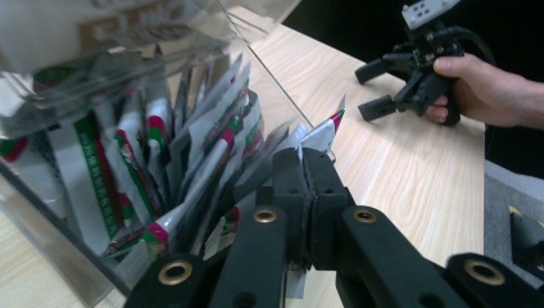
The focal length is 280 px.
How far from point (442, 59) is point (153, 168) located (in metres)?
0.318

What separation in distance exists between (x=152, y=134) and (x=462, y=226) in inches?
11.24

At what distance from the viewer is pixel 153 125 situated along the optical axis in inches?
4.43

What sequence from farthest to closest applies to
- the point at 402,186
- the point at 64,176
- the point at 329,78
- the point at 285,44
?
1. the point at 285,44
2. the point at 329,78
3. the point at 402,186
4. the point at 64,176

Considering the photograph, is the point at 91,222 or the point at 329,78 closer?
the point at 91,222

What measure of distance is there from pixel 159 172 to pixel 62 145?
35 millimetres

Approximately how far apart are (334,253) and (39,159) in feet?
0.355

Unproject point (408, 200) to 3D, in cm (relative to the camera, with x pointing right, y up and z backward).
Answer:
(13.4, -4.6, -27.2)

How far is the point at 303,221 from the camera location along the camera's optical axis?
0.271 feet

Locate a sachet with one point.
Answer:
[323, 131]

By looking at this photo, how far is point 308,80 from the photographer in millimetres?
397

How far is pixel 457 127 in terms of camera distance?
392mm

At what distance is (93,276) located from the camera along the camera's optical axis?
14.7 cm

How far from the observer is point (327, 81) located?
407 mm

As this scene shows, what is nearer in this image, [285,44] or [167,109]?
[167,109]

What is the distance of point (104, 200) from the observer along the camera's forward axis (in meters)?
0.124

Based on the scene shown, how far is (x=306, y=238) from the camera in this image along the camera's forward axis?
85mm

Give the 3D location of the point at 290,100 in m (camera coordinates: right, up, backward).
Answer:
(0.023, 0.066, -0.345)
